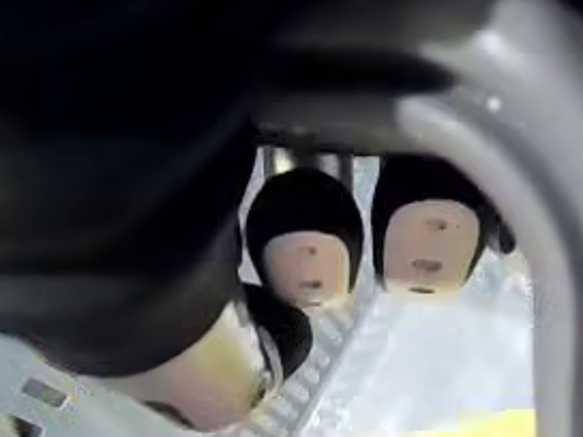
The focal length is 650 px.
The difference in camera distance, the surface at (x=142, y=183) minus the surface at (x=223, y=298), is -25 millimeters.
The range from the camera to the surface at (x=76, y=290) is 72 millimeters.
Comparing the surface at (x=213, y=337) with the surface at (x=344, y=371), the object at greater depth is the surface at (x=344, y=371).
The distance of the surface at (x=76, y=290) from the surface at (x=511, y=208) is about 46 millimeters.
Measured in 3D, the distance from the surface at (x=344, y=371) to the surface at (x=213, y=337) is 321 millimeters.
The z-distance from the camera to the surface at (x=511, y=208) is 59 millimeters.
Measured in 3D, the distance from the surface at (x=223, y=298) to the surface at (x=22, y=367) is 217 millimeters.
